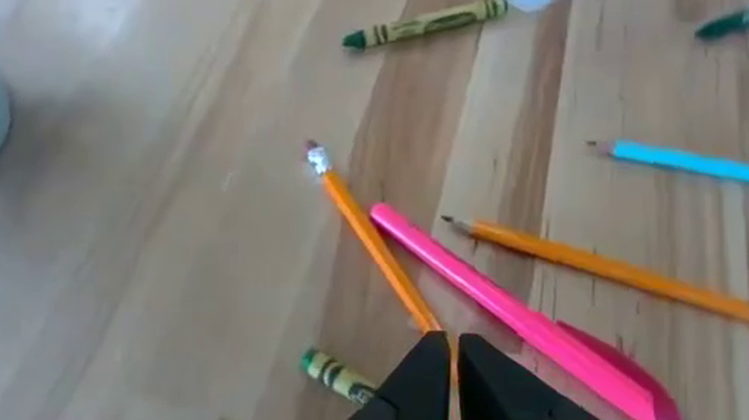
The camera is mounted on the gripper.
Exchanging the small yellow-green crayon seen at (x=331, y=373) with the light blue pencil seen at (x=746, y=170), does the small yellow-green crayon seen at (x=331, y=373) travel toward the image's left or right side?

right

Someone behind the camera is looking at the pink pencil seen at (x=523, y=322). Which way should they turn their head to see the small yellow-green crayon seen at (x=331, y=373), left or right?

left

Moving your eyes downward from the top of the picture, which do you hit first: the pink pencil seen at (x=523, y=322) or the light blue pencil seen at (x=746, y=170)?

the light blue pencil

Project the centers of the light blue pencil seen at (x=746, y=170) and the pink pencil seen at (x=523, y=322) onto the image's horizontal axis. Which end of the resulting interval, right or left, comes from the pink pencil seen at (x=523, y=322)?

left

